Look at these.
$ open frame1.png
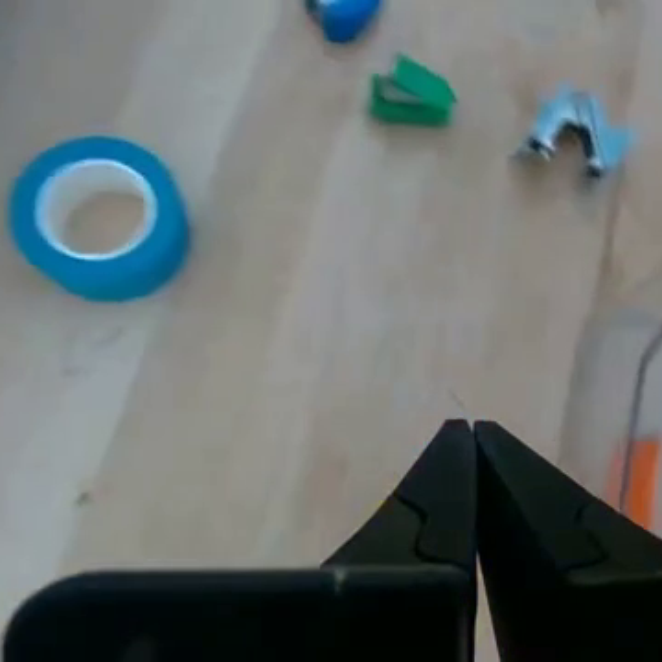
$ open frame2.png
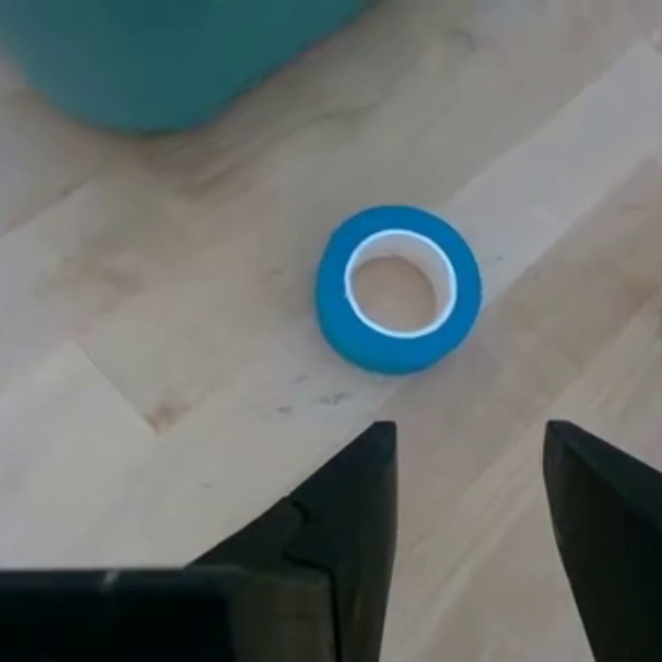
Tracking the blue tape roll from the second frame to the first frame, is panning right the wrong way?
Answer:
yes
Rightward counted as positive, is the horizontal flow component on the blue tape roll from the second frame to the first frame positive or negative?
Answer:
negative
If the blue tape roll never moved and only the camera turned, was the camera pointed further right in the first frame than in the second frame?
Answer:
yes
